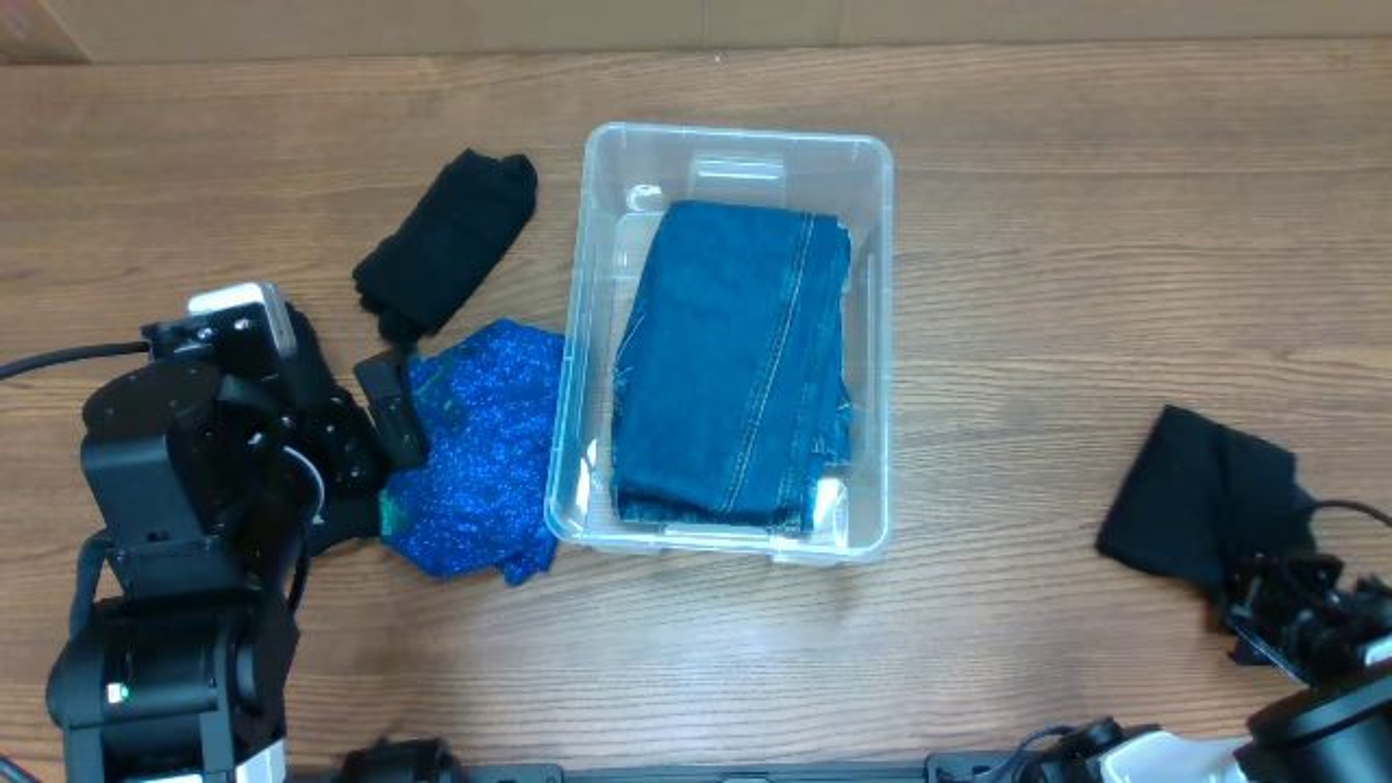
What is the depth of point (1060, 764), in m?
0.744
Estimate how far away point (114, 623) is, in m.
0.410
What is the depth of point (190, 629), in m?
0.402
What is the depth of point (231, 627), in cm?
40.2
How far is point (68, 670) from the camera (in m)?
0.393
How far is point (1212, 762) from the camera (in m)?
0.540
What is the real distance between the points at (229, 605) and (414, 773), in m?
0.311
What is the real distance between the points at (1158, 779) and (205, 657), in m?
0.534
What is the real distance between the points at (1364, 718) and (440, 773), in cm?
55.3
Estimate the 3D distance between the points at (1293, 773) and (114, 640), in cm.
52.0
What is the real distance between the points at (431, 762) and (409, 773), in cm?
1.6
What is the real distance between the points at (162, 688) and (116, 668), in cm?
2.0
